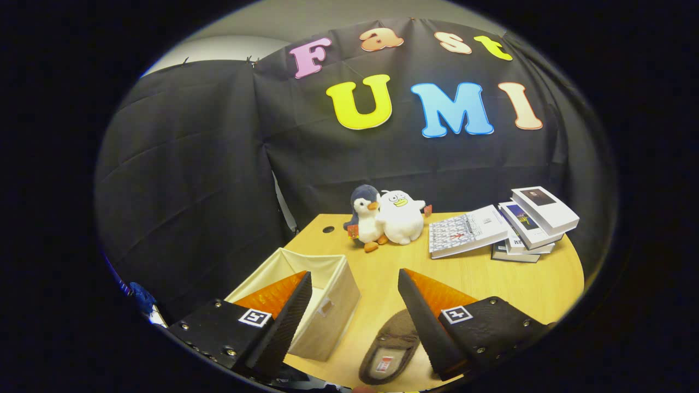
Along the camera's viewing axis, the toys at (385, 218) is 55.3 cm out.
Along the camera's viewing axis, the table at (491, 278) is 31.8 cm out.
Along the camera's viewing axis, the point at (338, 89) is 73.7 cm out.
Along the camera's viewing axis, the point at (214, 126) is 66.7 cm out.
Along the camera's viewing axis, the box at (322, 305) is 23.4 cm out.
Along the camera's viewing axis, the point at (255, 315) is 6.5 cm out.
